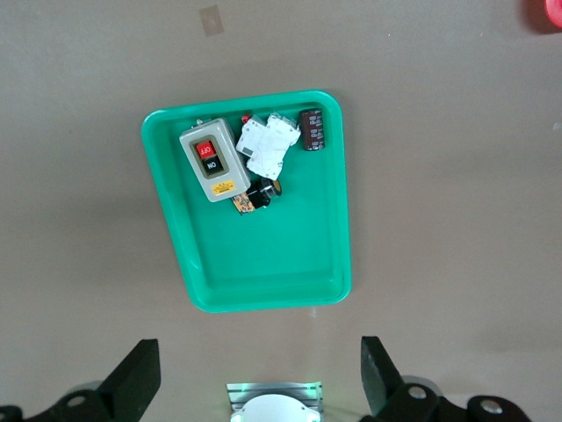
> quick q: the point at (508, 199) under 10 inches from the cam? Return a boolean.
False
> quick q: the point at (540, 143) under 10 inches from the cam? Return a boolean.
False
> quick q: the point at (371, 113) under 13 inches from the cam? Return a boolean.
False
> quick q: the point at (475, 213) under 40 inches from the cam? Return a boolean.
True
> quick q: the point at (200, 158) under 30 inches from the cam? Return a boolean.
True
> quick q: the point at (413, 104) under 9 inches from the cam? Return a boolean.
False
